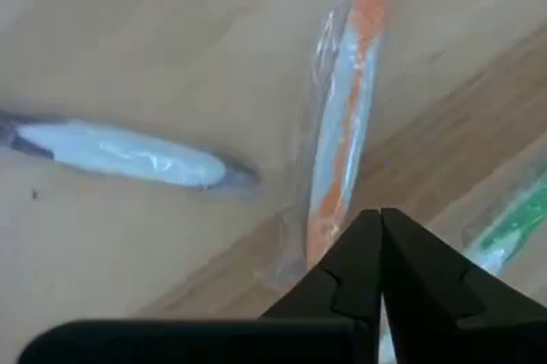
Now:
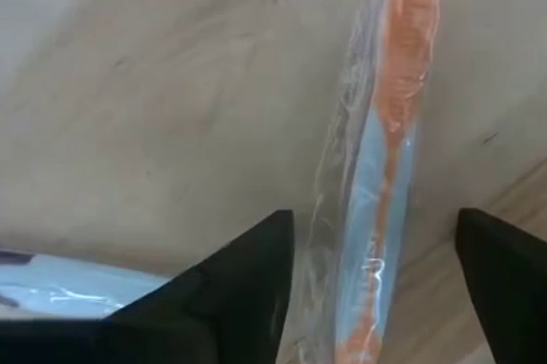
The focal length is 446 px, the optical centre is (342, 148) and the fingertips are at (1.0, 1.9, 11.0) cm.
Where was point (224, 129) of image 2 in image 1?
[232, 41]
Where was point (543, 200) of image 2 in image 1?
[476, 106]
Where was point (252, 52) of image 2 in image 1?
out of view
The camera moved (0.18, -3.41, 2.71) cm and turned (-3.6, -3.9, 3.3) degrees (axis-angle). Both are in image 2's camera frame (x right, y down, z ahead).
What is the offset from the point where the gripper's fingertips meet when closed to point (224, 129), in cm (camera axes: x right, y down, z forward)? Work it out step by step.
Same point in image 1: (232, 41)
Lens distortion: small
Corrected for the turn = (232, 41) rotated by (3.6, 3.9, -3.3) degrees = (255, 18)
Shift in y = 18 − 129 = -111 px
Pixels from centre = 18 − 148 = -130 px
Depth = (focal length × move down − pixels from centre × move ahead) / shift = (446 × (-3.41) − (-130) × 2.71) / (-111) = (-1520.86 − (-352.3)) / (-111) = -1168.56 / (-111) = 10.5 cm
Right of the camera = (x − centre x) × depth / focal length = (224 − 342) × 10.5 / 446 = -2.8 cm
Down from the camera = (y − centre y) × depth / focal length = (129 − 148) × 10.5 / 446 = -0.4 cm
From the fingertips = (right, down, depth) − fingertips = (-2.8, -0.4, 10.5) − (1.0, 1.9, 11.0) = (-3.8, -2.3, -0.5) cm
Would the fingertips close on that exact spot? no
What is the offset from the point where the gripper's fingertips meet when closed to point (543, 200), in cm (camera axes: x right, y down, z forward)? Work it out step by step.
Same point in image 1: (476, 106)
Lens distortion: small
Corrected for the turn = (476, 106) rotated by (3.6, 3.9, -3.3) degrees = (508, 67)
Shift in y = 67 − 200 = -133 px
Pixels from centre = 67 − 148 = -81 px
Depth = (focal length × move down − pixels from centre × move ahead) / shift = (446 × (-3.41) − (-81) × 2.71) / (-133) = (-1520.86 − (-219.51)) / (-133) = -1301.35 / (-133) = 9.8 cm
Right of the camera = (x − centre x) × depth / focal length = (543 − 342) × 9.8 / 446 = 4.4 cm
Down from the camera = (y − centre y) × depth / focal length = (200 − 148) × 9.8 / 446 = 1.1 cm
From the fingertips = (right, down, depth) − fingertips = (4.4, 1.1, 9.8) − (1.0, 1.9, 11.0) = (3.4, -0.8, -1.2) cm
Would the fingertips close on that exact spot? maybe
